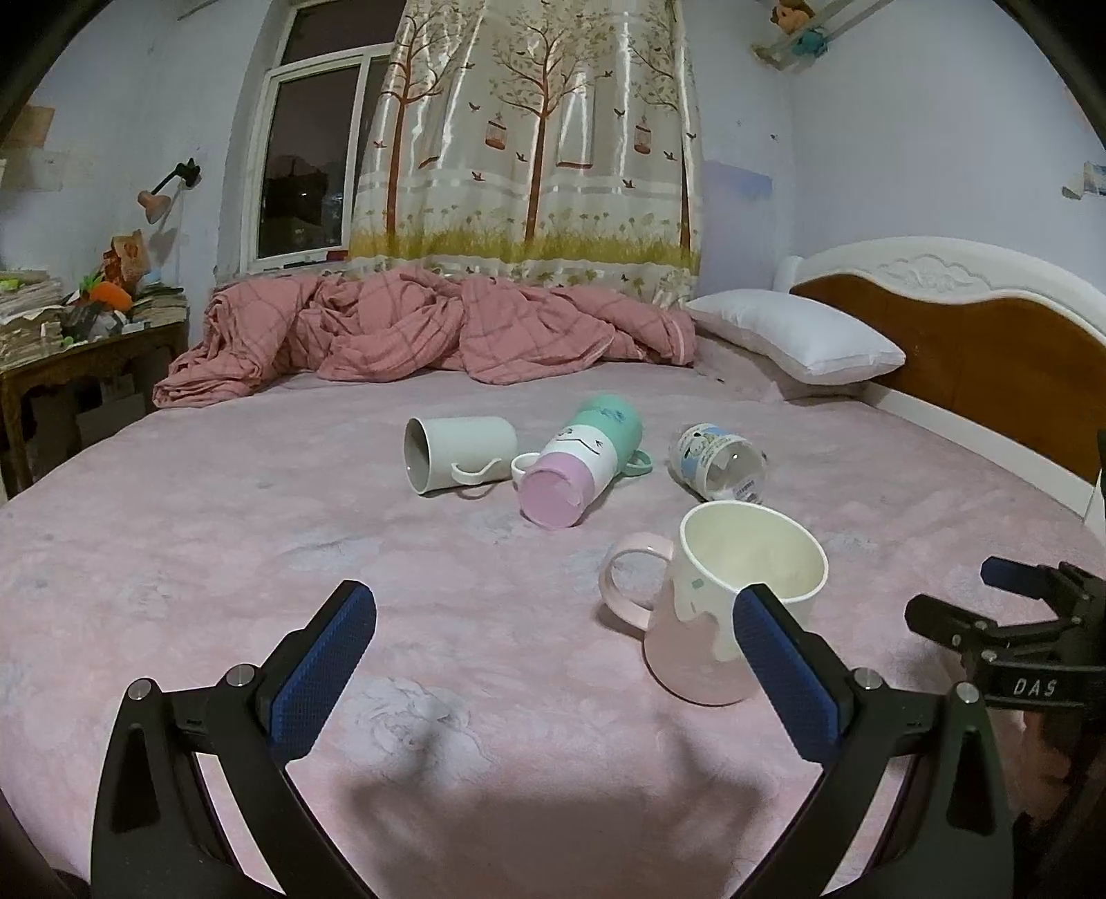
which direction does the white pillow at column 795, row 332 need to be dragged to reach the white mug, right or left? left
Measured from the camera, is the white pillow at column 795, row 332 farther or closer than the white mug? farther
